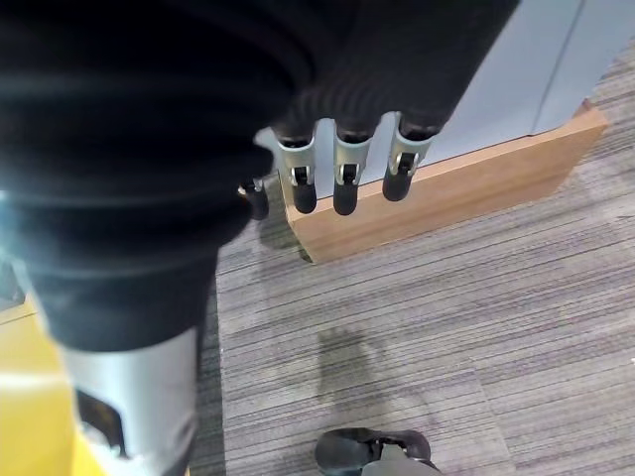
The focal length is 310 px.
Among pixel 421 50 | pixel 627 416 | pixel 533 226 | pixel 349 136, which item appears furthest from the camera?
pixel 533 226

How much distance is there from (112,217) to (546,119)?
0.519m

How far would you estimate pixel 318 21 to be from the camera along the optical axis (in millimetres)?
64

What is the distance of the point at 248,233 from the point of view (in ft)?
2.238

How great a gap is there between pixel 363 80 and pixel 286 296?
1.795ft

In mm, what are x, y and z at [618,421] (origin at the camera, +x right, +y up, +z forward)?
(468, -250, 452)

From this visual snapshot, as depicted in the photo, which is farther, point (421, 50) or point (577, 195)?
point (577, 195)

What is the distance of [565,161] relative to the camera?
48.9 cm

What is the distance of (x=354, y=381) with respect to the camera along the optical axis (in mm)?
536

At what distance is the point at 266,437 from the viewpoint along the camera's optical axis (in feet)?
1.756

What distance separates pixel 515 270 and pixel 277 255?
43.7 cm

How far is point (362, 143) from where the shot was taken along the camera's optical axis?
6.38 inches

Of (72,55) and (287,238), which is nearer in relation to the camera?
(72,55)

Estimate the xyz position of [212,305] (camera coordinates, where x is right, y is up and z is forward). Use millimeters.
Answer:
(-182, -108, 636)

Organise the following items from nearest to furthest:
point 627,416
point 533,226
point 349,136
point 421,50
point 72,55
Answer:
point 72,55 < point 421,50 < point 349,136 < point 627,416 < point 533,226

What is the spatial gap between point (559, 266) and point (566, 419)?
0.243 meters

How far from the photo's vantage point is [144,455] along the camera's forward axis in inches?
2.61

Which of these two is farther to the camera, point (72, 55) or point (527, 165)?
point (527, 165)

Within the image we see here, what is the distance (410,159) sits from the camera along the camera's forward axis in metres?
0.170

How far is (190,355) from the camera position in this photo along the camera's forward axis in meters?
0.081

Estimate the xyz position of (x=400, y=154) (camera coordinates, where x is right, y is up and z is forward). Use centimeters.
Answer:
(5.2, 5.2, 16.5)

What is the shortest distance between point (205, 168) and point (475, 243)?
61.7 centimetres

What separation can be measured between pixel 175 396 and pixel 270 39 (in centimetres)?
7.9
